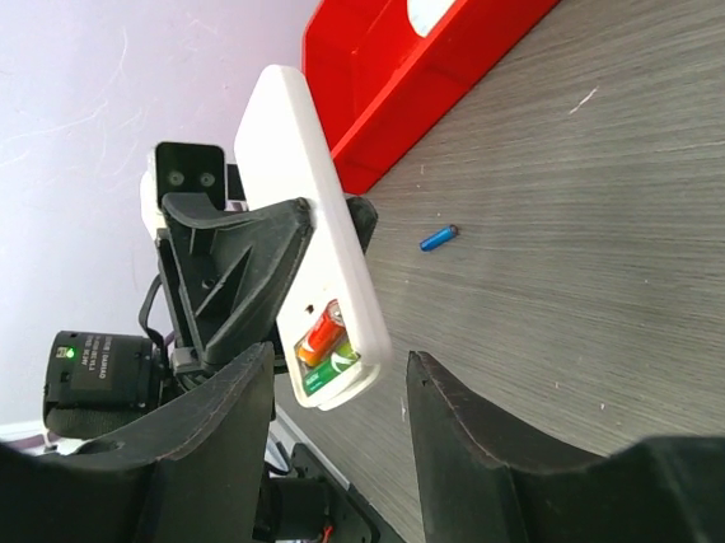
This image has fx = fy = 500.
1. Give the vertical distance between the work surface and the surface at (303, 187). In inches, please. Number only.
8.7
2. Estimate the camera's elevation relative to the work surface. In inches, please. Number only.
11.1
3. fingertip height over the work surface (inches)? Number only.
8.3
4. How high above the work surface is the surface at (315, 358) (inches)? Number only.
8.0
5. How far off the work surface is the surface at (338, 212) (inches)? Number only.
8.3
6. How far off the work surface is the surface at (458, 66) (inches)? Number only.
1.4
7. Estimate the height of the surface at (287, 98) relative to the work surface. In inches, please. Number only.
9.0
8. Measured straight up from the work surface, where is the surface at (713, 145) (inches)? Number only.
0.0
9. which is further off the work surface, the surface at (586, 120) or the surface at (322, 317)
surface at (322, 317)
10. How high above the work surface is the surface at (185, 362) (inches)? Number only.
9.3
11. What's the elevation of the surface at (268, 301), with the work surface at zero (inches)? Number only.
8.6
